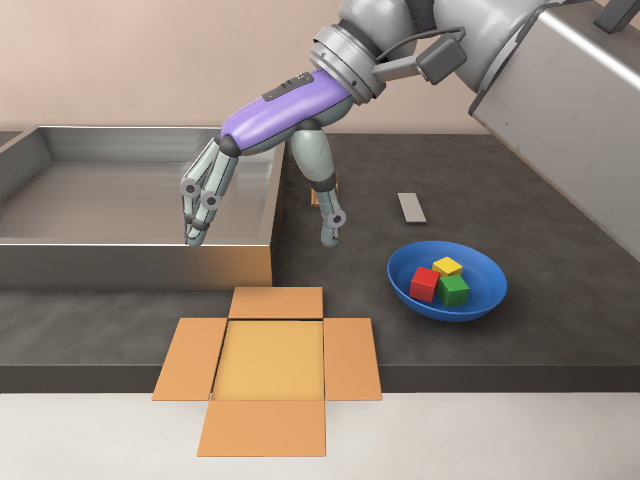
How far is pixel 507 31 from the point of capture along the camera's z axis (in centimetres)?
26.5

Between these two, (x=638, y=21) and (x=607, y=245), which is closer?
(x=607, y=245)

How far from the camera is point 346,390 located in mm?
542

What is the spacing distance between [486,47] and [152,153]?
989mm

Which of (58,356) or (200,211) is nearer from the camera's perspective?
(200,211)

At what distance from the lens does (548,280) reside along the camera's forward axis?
739 mm

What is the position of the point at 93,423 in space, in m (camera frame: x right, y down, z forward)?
(-0.372, 0.301, 0.721)

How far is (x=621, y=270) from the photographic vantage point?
76.4 centimetres

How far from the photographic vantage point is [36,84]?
1242 millimetres

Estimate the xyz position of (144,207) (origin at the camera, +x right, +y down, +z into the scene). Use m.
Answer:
(-0.370, -0.068, 0.927)

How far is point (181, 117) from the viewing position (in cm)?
129.8

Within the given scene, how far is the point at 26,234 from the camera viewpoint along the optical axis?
83.8 centimetres

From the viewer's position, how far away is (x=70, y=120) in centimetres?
130.0

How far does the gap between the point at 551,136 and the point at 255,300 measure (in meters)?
0.50

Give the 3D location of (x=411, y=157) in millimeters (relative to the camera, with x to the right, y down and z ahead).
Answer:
(241, -217, 1156)

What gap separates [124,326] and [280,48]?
0.87 metres

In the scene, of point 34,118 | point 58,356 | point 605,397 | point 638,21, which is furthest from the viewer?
point 34,118

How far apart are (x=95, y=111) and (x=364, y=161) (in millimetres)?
805

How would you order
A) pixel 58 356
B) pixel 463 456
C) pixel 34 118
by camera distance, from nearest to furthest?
pixel 58 356 → pixel 463 456 → pixel 34 118

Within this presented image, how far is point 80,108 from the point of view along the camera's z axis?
4.202ft

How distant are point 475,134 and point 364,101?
107.1 centimetres

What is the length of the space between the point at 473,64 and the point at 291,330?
44.7 cm

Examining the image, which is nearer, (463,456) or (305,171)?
(305,171)
